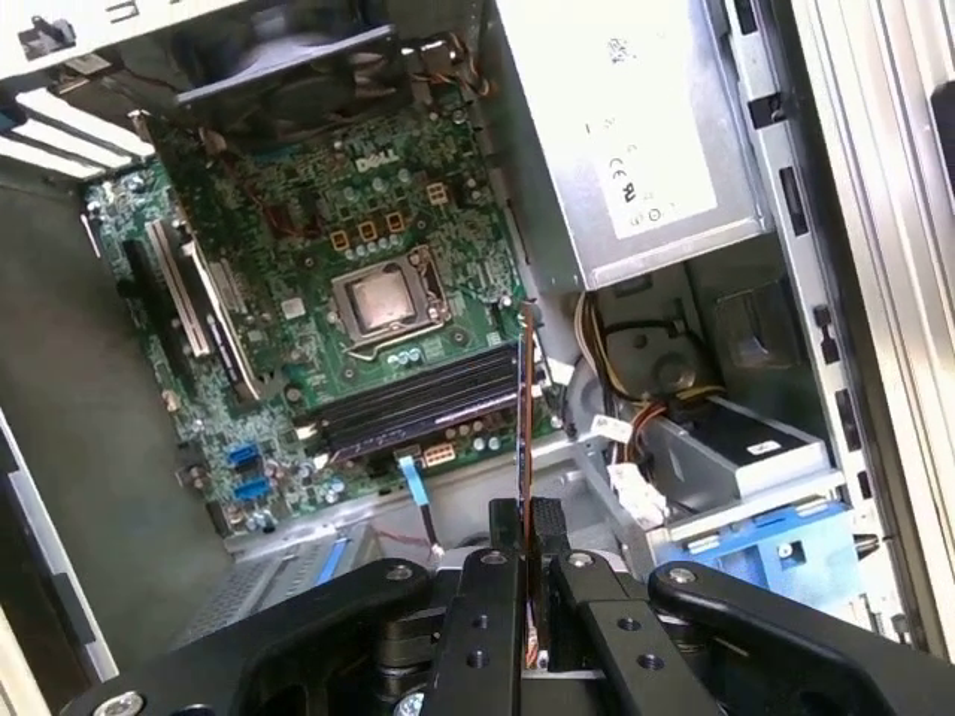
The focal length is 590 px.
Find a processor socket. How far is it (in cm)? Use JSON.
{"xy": [390, 299], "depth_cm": 37.3}
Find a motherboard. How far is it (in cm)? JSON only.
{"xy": [323, 291], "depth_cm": 37.7}
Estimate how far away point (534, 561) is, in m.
0.141
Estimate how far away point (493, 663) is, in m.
0.082
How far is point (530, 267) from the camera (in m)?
0.386
